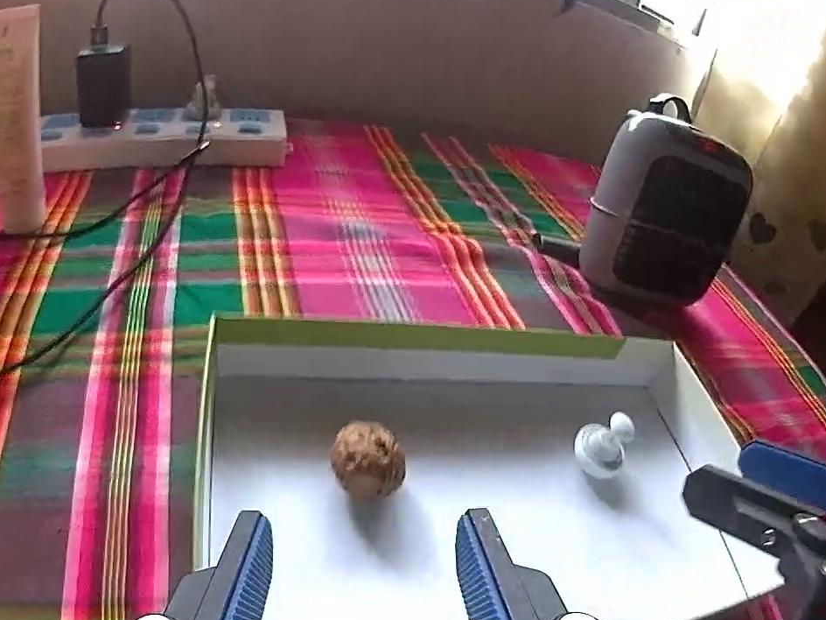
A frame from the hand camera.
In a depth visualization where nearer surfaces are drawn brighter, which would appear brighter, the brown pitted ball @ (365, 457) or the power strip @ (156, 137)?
The brown pitted ball
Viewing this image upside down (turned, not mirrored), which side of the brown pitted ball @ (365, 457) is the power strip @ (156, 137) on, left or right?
Right
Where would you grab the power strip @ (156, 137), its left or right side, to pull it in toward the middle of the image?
Right
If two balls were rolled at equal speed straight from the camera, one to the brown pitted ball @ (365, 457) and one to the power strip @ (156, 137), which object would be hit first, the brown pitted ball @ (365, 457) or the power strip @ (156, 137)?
The brown pitted ball
